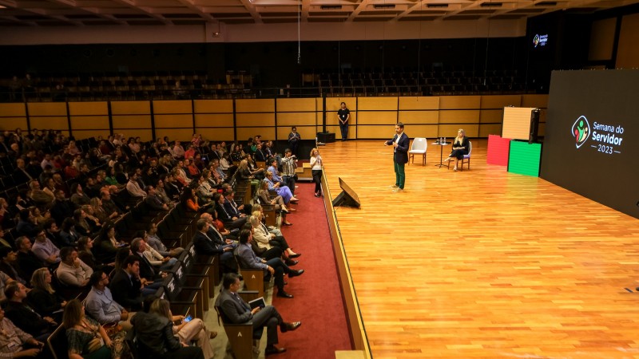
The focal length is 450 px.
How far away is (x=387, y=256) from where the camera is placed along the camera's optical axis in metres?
5.86

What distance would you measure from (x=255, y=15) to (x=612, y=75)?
12298mm

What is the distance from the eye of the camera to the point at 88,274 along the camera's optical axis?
541 centimetres

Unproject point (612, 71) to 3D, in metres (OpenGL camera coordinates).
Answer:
(5.22, 1.93, -8.00)

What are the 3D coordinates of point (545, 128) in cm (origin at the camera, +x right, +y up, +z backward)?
(513, 117, -1016)

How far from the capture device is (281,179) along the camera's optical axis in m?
11.3

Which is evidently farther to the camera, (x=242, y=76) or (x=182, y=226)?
(x=242, y=76)

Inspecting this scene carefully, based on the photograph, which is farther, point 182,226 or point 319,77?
point 319,77

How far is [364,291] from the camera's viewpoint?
4977 mm

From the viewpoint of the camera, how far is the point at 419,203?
26.5 ft

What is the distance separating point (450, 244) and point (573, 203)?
3.44 meters

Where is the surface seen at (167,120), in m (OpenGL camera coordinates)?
(-5.48, 2.14, -16.17)

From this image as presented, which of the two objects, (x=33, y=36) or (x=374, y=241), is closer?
(x=374, y=241)

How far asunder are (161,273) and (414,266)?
320cm

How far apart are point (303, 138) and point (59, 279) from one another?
11.7 metres

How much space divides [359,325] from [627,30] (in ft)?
48.8

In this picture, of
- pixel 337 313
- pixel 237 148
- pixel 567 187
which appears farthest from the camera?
pixel 237 148

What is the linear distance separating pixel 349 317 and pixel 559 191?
595 centimetres

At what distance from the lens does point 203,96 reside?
1630cm

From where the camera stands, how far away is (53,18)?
1677 cm

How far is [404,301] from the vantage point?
15.6 ft

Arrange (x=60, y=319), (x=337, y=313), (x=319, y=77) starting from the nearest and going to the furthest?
1. (x=60, y=319)
2. (x=337, y=313)
3. (x=319, y=77)

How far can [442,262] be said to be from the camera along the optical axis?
5.67 m
